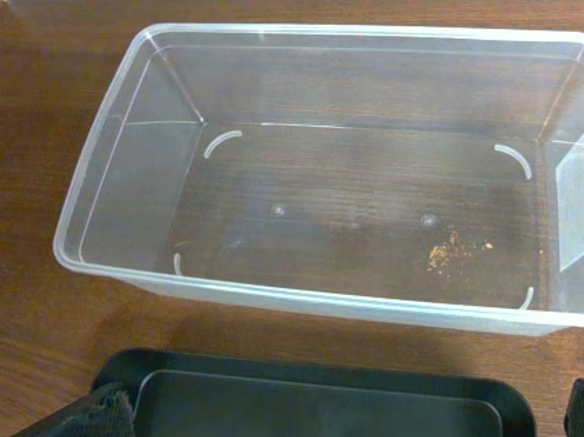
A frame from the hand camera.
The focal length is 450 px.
1. What lateral offset do the fingertips have to make up to be aligned with the shallow black tray at (251, 426)? Reply in plain English.
Just about 2.7 in left.
2. How far forward must the end effector still travel before its fingertips come level with the shallow black tray at (251, 426)? Reply in plain English.
The shallow black tray at (251, 426): 5.7 in.
3. Up or down, and how much, to bring the fingers in line with the shallow black tray at (251, 426) in the wrist camera picture? Reply in plain English.
Approximately 6.6 in down.
